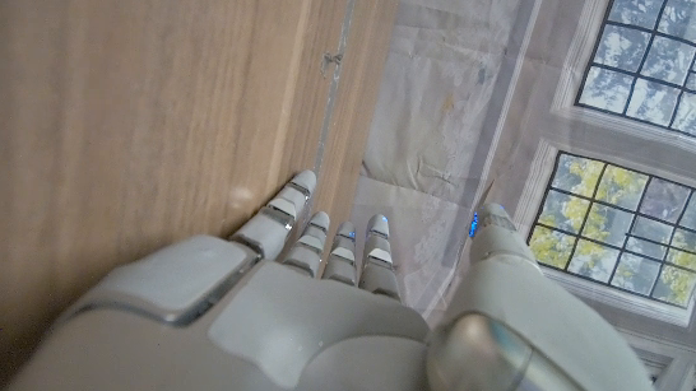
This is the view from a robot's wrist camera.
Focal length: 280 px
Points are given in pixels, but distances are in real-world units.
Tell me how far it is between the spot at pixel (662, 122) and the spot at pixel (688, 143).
4.8 cm

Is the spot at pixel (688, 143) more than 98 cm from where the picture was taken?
no

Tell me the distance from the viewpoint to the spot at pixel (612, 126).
41.3 cm

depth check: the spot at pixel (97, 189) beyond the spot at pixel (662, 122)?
no

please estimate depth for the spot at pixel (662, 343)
41.7 cm

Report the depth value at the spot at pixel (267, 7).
12.0 cm

